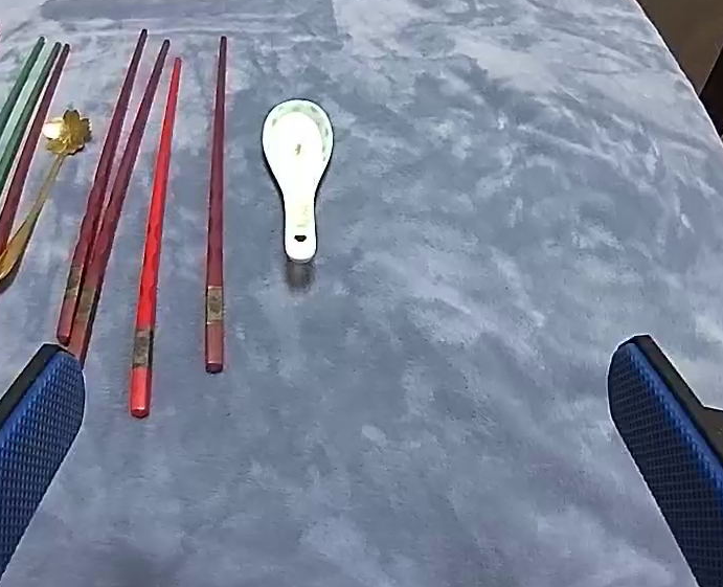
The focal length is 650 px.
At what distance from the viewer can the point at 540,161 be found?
35.5 cm

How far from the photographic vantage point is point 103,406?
0.251 meters

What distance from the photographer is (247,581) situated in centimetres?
21.7

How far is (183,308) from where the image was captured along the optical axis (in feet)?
0.928

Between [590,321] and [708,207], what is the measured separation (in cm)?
12.6

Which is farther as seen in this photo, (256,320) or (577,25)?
(577,25)

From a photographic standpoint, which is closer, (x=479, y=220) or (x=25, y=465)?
(x=25, y=465)

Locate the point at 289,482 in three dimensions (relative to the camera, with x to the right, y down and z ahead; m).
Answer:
(-0.027, 0.074, 0.241)

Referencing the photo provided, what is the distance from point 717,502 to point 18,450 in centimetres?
10.2

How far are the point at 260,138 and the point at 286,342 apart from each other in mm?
131

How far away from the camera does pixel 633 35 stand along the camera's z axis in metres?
0.457

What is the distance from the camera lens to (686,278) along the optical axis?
314 millimetres

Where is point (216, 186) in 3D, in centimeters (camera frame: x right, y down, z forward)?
(-7.4, -5.3, 32.2)

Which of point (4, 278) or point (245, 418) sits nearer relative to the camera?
point (245, 418)

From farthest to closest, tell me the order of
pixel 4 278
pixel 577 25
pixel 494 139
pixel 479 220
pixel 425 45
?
pixel 577 25 > pixel 425 45 > pixel 494 139 > pixel 479 220 > pixel 4 278

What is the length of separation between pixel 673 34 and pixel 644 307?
3.390 feet

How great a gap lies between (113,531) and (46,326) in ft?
0.330

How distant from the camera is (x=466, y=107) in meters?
0.377

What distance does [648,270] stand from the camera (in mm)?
316

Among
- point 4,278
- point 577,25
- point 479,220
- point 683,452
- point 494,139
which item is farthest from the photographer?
point 577,25

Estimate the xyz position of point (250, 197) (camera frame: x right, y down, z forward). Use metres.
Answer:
(-0.057, -0.048, 0.325)

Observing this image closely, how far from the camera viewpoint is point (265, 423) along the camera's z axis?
0.839 feet

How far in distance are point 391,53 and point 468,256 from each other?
0.552 feet
